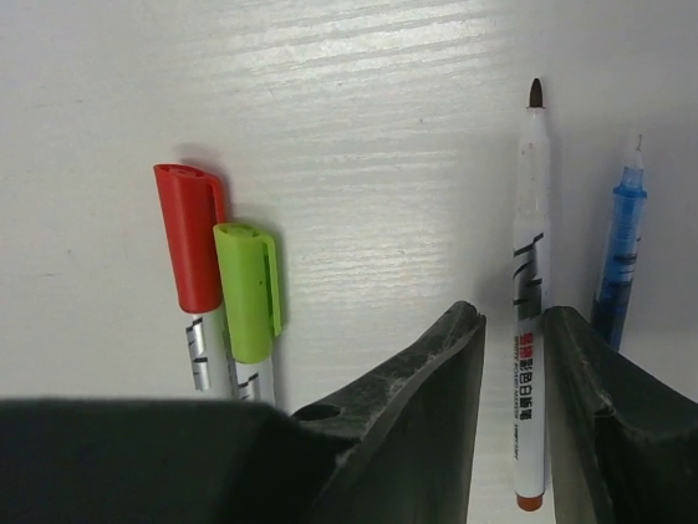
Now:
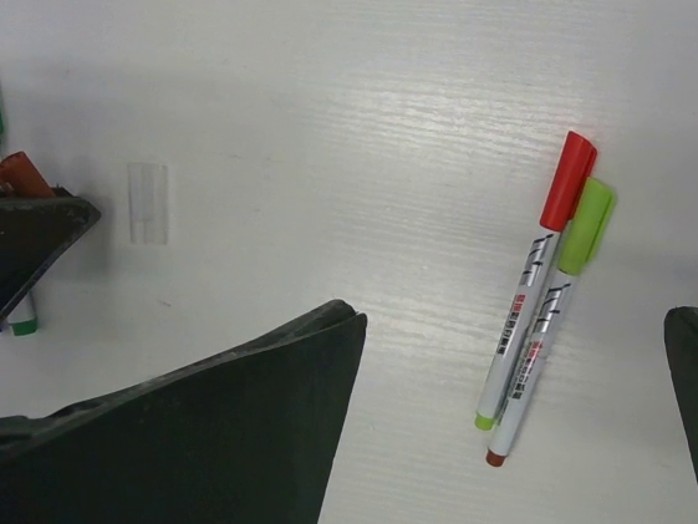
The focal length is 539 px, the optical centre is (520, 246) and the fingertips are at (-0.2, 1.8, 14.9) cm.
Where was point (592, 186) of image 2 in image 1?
[224, 240]
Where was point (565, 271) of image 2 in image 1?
[244, 362]
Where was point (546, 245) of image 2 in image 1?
[204, 333]
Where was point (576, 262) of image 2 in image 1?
[254, 344]
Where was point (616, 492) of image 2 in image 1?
out of view
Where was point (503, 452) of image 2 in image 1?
out of view
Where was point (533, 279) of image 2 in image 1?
[208, 380]
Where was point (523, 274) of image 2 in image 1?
[193, 375]
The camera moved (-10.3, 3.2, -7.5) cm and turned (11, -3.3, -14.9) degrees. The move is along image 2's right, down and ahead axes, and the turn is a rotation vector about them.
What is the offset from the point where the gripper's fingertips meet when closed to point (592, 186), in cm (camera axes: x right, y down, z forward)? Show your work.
In image 1: (224, 240)
Lens distortion: small
With the camera's turn undone = (224, 240) rotated by (-11, 3.3, 14.9) degrees = (260, 271)
Parallax in x = 260 − 592 = -332 px
Pixels from centre = 260 − 520 = -260 px
Depth = (focal length × move right − pixels from centre × move ahead) ÷ parallax = (539 × (-10.3) − (-260) × (-7.5)) ÷ (-332) = (-5551.7 − 1950) ÷ (-332) = -7501.7 ÷ (-332) = 22.6 cm
Right of the camera = (x − centre x) × depth ÷ focal length = (592 − 520) × 22.6 ÷ 539 = 3.0 cm
Down from the camera = (y − centre y) × depth ÷ focal length = (186 − 246) × 22.6 ÷ 539 = -2.5 cm
From the fingertips = (right, down, depth) − fingertips = (3.0, -2.5, 22.6) − (-0.2, 1.8, 14.9) = (3.2, -4.3, 7.7) cm
If I closed now, would that point be between the fingertips? no
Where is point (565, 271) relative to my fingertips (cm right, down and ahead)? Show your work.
In image 1: (244, 362)
Lens distortion: small
With the camera's turn undone = (244, 362) rotated by (-11, 3.3, 14.9) degrees = (236, 395)
Parallax in x = 236 − 565 = -329 px
Pixels from centre = 236 − 520 = -284 px
Depth = (focal length × move right − pixels from centre × move ahead) ÷ parallax = (539 × (-10.3) − (-284) × (-7.5)) ÷ (-329) = (-5551.7 − 2130) ÷ (-329) = -7681.7 ÷ (-329) = 23.3 cm
Right of the camera = (x − centre x) × depth ÷ focal length = (565 − 520) × 23.3 ÷ 539 = 1.9 cm
Down from the camera = (y − centre y) × depth ÷ focal length = (271 − 246) × 23.3 ÷ 539 = 1.1 cm
From the fingertips = (right, down, depth) − fingertips = (1.9, 1.1, 23.3) − (-0.2, 1.8, 14.9) = (2.1, -0.7, 8.4) cm
If I closed now, would that point be between the fingertips? no
